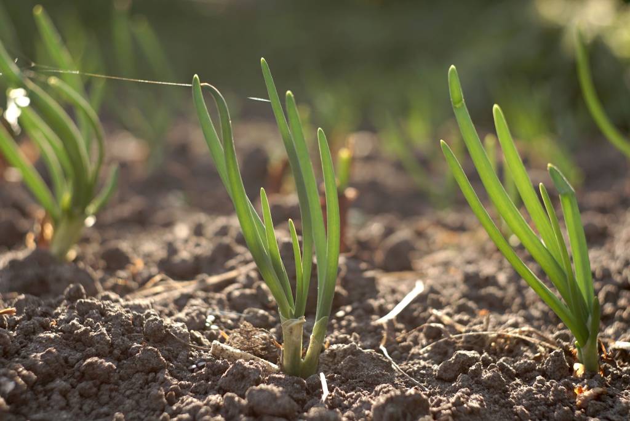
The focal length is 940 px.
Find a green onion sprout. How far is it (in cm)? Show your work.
Position in the image: (263, 225)
Endpoints: (261, 61), (316, 368)
Span in pixels = √((316 - 261)² + (368 - 61)²) = 312 px
True span ≈ 14.5 cm
Depth = focal length × true span / span in pixels = 940 × 14.5 / 312 = 43.7 cm
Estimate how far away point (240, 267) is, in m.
0.572
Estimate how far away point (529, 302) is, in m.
0.566
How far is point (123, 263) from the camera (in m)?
0.610
